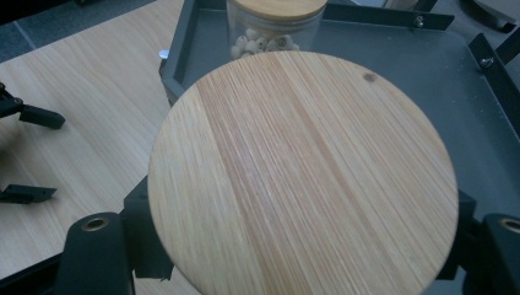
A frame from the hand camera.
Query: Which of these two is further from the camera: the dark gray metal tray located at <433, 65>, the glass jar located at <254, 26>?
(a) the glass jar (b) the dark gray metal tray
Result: b
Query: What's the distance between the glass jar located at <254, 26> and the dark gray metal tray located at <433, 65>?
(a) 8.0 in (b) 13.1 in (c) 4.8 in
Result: a
